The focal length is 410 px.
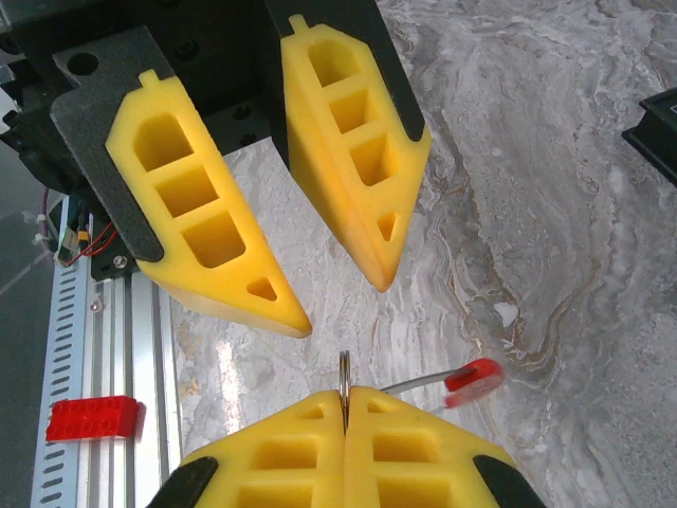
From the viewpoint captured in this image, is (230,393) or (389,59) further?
(230,393)

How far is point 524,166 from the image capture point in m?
0.418

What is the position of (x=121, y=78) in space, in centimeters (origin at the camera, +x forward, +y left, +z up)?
(8.6, 4.6, 3.7)

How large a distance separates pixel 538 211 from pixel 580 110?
0.473 feet

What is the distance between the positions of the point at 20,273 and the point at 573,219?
22.88 inches

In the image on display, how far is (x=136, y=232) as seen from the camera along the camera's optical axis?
3.30 inches

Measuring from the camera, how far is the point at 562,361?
0.323 metres

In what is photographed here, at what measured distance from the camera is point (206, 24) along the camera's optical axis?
10.3 cm

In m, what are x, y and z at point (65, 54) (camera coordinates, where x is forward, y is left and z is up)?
(0.087, 0.058, 0.042)

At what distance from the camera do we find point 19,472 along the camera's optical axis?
34.9 cm

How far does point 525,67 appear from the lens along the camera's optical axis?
0.488 metres

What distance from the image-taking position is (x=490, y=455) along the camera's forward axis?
6.3cm

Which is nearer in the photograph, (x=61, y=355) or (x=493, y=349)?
(x=493, y=349)

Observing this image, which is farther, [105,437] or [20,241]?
[20,241]

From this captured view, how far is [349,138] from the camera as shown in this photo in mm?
96

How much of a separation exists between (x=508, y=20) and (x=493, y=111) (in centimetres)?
16.9

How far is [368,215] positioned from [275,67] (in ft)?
0.154
